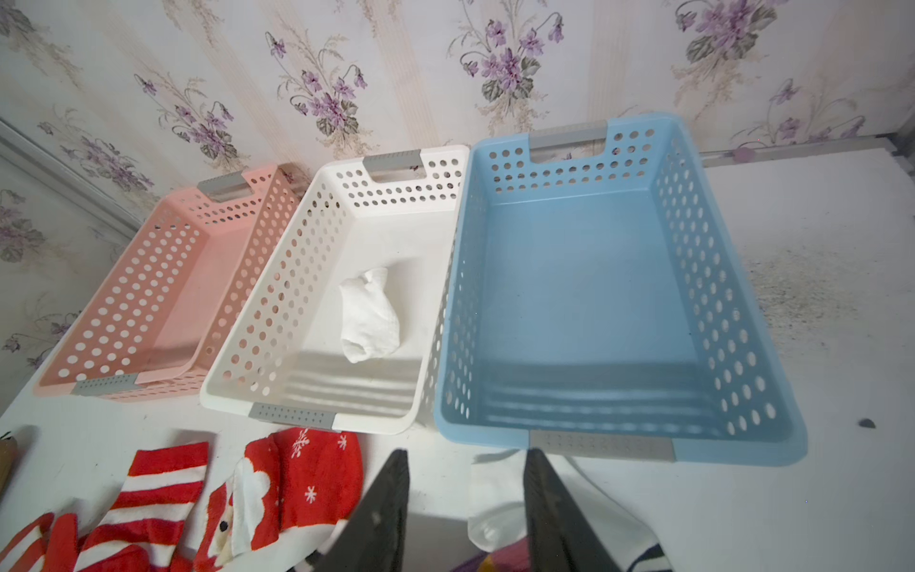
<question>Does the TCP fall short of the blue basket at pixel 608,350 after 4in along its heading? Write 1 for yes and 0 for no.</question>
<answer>1</answer>
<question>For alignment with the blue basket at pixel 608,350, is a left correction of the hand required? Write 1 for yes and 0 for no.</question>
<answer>0</answer>
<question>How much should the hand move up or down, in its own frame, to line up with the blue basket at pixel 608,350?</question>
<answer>down 3.7in</answer>
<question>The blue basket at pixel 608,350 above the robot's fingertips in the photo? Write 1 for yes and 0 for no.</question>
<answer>1</answer>
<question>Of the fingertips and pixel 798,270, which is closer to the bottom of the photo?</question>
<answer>the fingertips</answer>
